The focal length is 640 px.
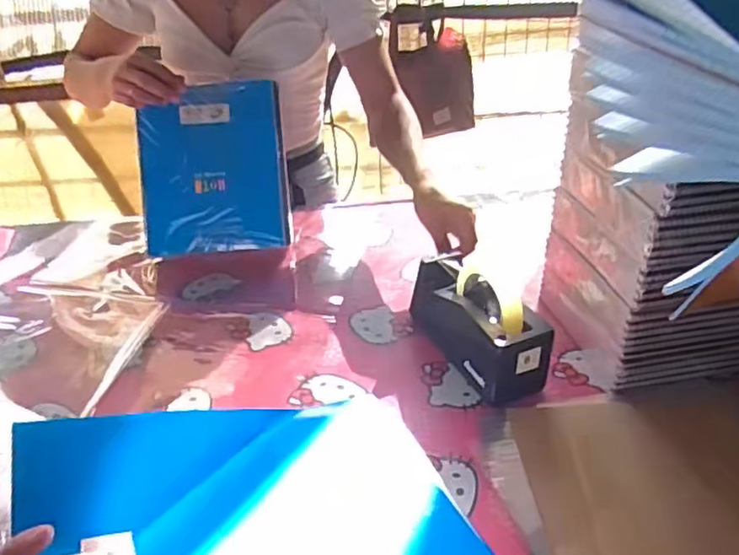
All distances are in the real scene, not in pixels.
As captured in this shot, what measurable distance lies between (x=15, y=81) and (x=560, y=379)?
4.730ft

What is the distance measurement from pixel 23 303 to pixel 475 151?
1369mm

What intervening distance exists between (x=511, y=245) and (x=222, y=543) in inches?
30.22

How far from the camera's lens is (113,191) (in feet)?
5.650

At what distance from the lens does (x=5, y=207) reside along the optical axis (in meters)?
1.689

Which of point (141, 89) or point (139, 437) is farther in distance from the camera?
point (141, 89)

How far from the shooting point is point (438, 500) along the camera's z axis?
1.364ft

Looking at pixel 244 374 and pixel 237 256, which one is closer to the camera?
pixel 244 374

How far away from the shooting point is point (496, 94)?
182.0 centimetres

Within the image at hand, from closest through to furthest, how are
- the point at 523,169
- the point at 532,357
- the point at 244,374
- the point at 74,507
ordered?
the point at 74,507, the point at 532,357, the point at 244,374, the point at 523,169

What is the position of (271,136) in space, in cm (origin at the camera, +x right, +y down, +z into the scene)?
(-14.8, -21.4, 97.4)

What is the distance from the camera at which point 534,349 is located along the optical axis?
71.4 centimetres

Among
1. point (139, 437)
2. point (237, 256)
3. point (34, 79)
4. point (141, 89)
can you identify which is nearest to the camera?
point (139, 437)

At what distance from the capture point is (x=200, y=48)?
41.10 inches

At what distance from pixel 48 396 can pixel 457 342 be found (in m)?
0.482

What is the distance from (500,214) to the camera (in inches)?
44.36

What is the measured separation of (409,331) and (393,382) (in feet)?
0.331

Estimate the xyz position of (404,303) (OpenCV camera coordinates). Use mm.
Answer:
(50, 36, 907)

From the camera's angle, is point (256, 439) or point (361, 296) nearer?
point (256, 439)

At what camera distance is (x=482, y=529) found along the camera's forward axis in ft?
1.979

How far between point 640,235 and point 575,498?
27.4cm

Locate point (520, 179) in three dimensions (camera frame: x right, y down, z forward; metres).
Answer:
(0.437, -0.284, 1.854)

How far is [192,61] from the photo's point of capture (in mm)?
1048
